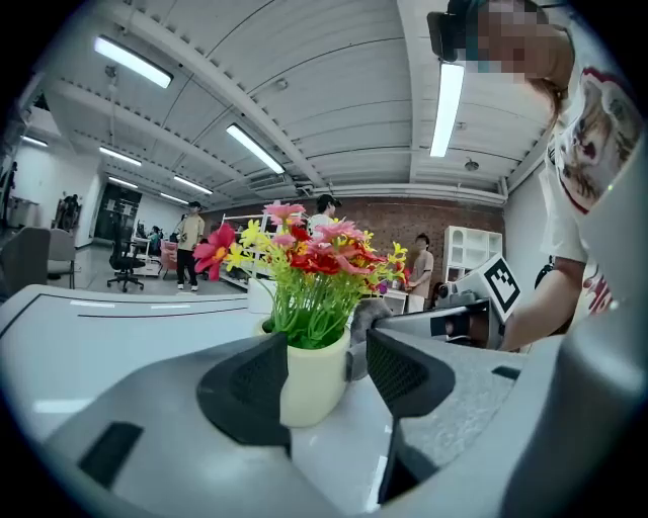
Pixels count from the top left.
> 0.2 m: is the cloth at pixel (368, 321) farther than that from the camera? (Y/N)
N.
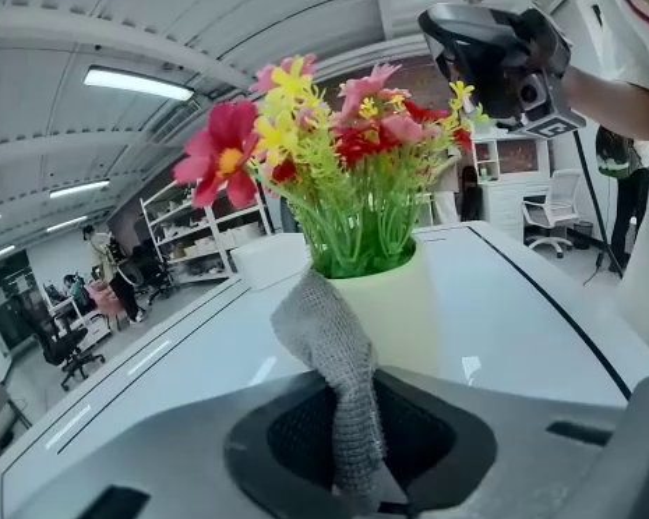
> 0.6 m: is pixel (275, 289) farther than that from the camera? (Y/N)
N.
